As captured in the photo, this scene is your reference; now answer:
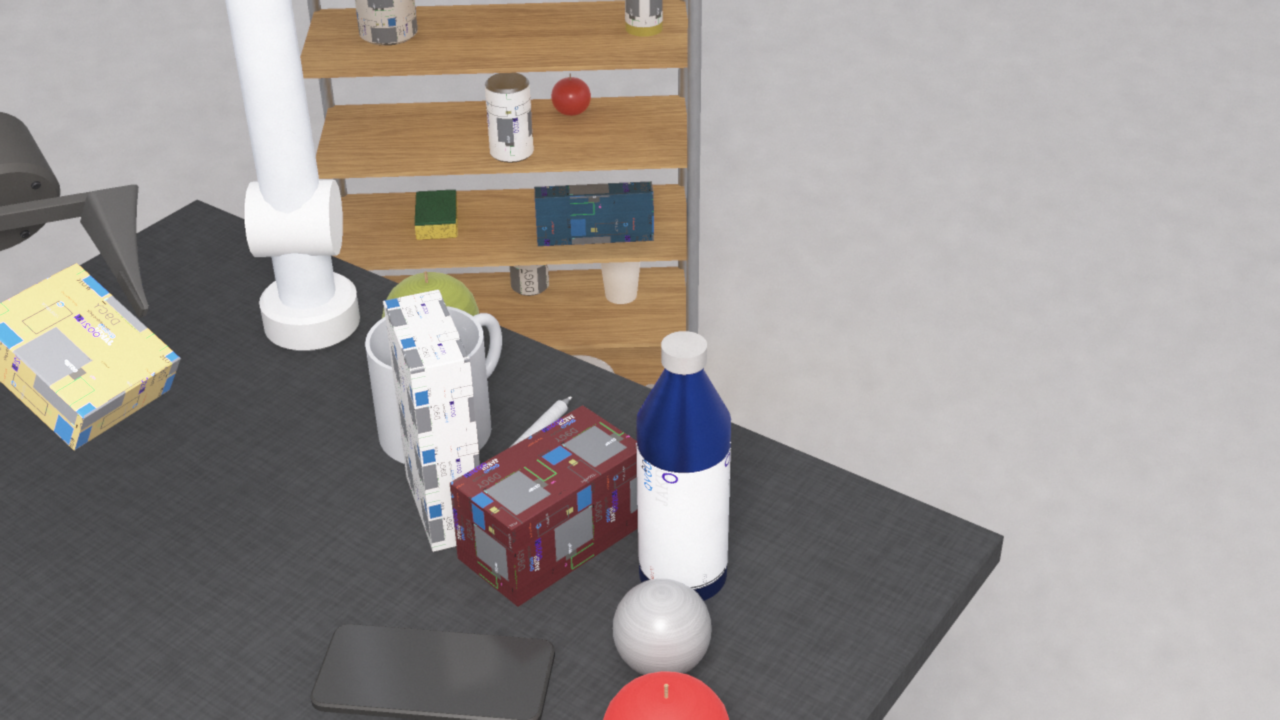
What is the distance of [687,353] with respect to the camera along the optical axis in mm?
1021

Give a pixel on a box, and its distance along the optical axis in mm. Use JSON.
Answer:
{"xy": [546, 504], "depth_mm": 1100}

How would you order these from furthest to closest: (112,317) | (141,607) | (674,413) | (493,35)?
1. (493,35)
2. (141,607)
3. (674,413)
4. (112,317)

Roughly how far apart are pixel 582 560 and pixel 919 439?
1559 millimetres

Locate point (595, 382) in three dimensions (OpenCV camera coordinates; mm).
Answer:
(-38, 19, 1338)

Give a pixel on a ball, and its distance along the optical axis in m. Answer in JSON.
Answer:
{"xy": [662, 627], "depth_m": 1.029}

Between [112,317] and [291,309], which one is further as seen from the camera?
[291,309]

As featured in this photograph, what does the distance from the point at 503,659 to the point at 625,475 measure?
6.42 inches

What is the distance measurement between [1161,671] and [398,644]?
4.791 feet

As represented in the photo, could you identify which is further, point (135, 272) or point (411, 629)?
point (411, 629)

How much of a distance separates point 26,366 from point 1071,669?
1.773m

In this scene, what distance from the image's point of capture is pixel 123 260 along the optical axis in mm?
822

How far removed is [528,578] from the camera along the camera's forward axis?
1.119 meters

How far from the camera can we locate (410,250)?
2.492 m

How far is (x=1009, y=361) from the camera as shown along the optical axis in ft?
9.191

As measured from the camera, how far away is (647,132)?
2.450m

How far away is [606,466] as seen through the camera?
1.132 meters

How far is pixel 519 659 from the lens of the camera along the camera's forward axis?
1074mm

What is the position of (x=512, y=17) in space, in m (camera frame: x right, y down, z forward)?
(-0.195, -0.523, 2.405)
